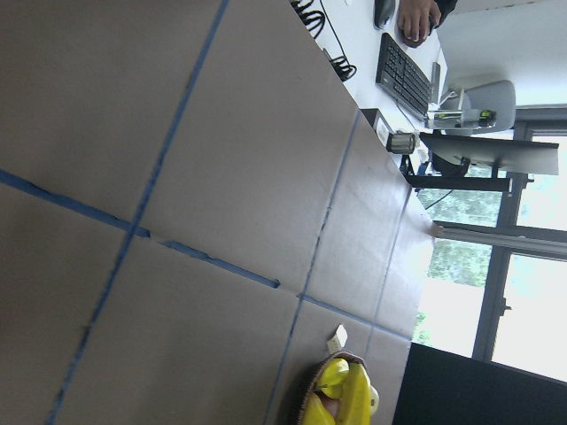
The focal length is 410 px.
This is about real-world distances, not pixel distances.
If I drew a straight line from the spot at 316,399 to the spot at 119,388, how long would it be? approx. 40.3cm
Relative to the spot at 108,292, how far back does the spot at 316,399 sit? approx. 31.5cm
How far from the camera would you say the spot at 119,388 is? approx. 44.9cm
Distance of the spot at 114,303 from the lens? approx. 43.2cm
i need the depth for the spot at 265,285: approx. 65.2cm
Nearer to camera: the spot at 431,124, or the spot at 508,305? the spot at 431,124
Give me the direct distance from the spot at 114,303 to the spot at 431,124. approx. 136.6cm
